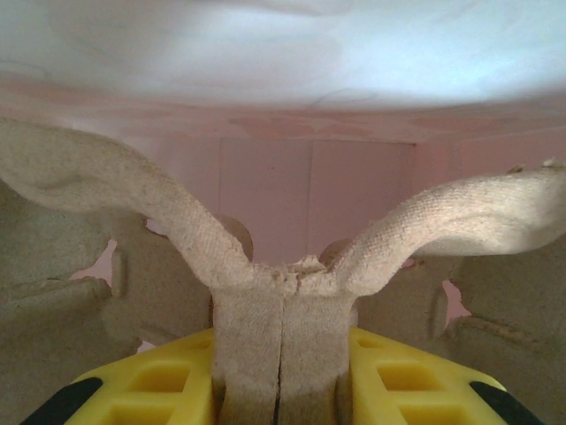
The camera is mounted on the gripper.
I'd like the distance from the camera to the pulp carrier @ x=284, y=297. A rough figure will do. It's 0.06m away.
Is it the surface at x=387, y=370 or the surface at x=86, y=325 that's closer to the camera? Should be the surface at x=387, y=370.
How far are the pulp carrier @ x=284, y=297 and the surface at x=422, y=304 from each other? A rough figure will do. Somewhere around 0.07m.
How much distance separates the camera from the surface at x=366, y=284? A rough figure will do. Maybe 0.06m.
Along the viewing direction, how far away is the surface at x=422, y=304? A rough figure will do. Around 0.11m.
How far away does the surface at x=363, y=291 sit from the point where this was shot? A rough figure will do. Around 0.06m.
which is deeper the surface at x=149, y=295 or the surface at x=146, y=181 The surface at x=149, y=295.
